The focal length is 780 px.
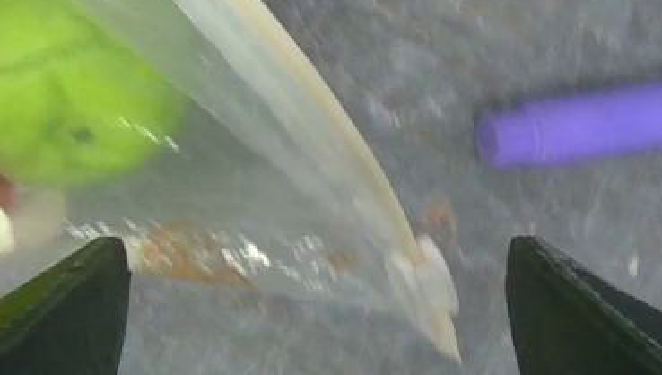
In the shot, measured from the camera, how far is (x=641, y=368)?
8.8 centimetres

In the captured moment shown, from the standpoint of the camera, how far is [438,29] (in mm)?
355

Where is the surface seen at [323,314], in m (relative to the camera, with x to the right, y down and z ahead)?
(-0.003, 0.059, 0.362)

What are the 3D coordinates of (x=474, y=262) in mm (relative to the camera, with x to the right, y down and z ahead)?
(71, 37, 385)

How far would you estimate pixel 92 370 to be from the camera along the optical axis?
0.125m

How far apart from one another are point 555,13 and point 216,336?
8.72 inches

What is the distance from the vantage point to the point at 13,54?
181 millimetres

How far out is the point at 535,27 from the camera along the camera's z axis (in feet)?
1.222

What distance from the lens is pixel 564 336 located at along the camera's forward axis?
0.117m

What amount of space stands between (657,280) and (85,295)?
0.380 m

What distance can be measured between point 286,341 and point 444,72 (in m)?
0.144

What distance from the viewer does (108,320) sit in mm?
133

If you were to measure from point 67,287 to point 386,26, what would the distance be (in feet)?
0.839

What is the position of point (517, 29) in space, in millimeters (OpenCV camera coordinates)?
(89, -76, 369)

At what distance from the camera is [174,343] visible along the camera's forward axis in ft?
1.115

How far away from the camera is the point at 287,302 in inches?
13.99

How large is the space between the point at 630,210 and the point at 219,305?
0.223 meters

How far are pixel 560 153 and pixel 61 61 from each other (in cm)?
24.4
